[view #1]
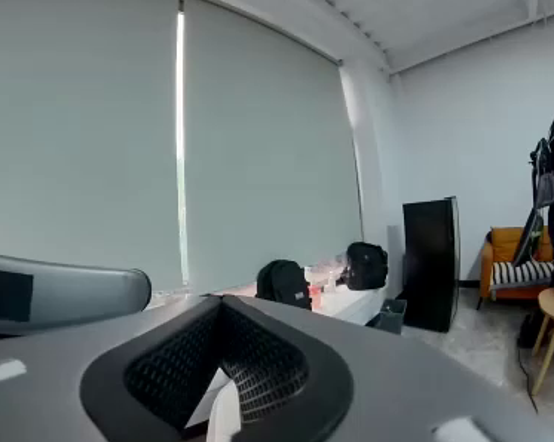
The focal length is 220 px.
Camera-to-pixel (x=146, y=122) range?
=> The range from the camera to pixel (x=146, y=122) is 866 millimeters.
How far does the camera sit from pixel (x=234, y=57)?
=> Measured from the camera, pixel (x=234, y=57) is 1206 millimeters away.
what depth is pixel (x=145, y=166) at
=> By my estimate, pixel (x=145, y=166) is 879 millimeters from the camera.
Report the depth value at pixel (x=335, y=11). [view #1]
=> Pixel (x=335, y=11) has a depth from the camera of 1651 millimeters.
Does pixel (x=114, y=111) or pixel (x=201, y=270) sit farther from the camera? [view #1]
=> Of pixel (x=114, y=111) and pixel (x=201, y=270), the one with the larger depth is pixel (x=201, y=270).
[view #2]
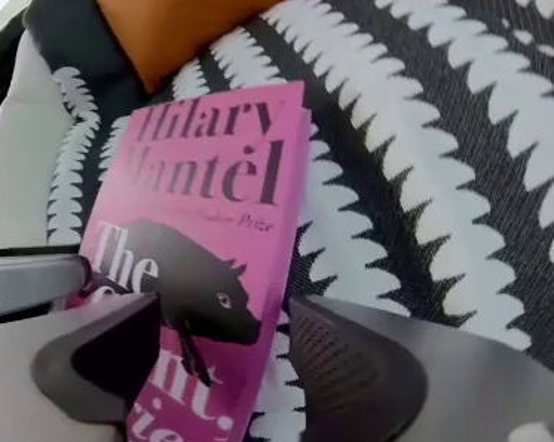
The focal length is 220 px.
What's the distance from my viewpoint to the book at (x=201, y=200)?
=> Along the camera's viewing axis, the book at (x=201, y=200) is 109 millimeters out.
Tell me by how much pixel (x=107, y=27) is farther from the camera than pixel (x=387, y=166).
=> Measured from the camera, pixel (x=107, y=27) sits behind pixel (x=387, y=166) by 63 millimeters.
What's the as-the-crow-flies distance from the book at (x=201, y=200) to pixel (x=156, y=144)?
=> Measured in 3D, the distance from the book at (x=201, y=200) to pixel (x=156, y=144) is 59 millimeters.
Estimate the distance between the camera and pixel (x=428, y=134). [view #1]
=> The distance between the lens and pixel (x=428, y=134) is 2564 millimeters.
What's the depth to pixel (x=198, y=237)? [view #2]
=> The camera is separated from pixel (x=198, y=237) by 107 millimeters.
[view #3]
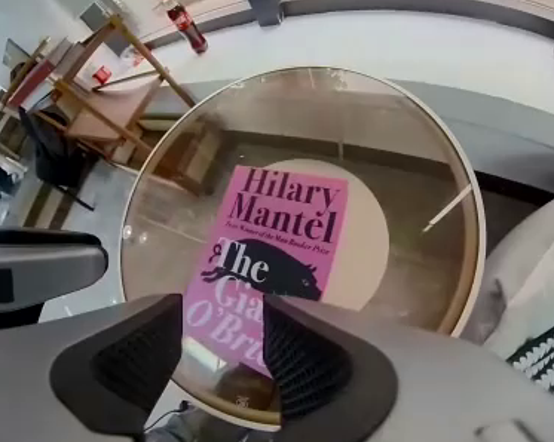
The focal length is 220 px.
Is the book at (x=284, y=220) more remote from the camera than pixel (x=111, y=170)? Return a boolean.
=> false
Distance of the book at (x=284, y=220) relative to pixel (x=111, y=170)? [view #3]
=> Measured point to point, pixel (x=111, y=170) and the book at (x=284, y=220) are 1578 millimeters apart.
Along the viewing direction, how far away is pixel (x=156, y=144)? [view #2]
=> Relative to the camera, pixel (x=156, y=144) sits at a depth of 126 millimeters.
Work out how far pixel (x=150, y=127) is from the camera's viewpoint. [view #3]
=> Pixel (x=150, y=127) lies at roughly 1002 millimeters from the camera.
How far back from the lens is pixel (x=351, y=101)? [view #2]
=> Pixel (x=351, y=101) lies at roughly 123 millimeters from the camera.
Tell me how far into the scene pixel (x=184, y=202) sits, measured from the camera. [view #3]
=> Measured from the camera, pixel (x=184, y=202) is 395 millimeters away.
